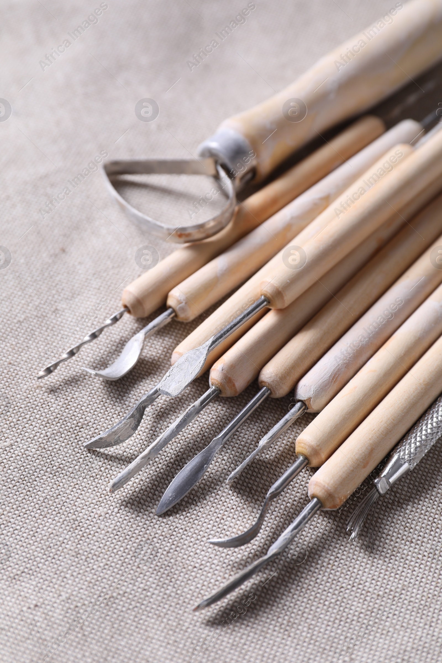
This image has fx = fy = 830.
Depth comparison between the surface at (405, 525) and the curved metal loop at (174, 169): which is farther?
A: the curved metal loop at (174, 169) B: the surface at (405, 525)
A
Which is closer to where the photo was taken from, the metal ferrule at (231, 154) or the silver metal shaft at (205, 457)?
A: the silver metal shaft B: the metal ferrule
A
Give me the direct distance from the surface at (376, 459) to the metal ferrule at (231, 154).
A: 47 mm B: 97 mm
B
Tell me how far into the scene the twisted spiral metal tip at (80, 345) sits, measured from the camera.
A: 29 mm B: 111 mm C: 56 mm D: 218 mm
D
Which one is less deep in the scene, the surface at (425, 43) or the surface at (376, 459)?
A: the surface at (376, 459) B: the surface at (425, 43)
A
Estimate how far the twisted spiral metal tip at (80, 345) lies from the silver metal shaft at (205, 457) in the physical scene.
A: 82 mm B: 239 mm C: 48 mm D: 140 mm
C
